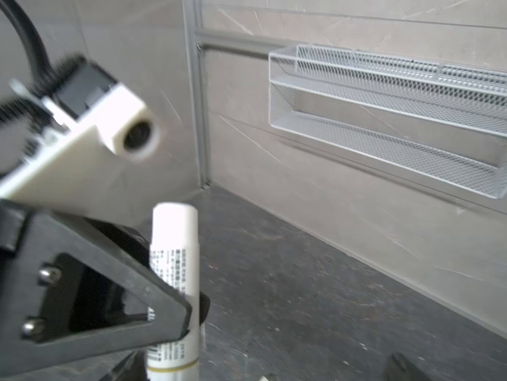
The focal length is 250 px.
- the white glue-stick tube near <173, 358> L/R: Left.
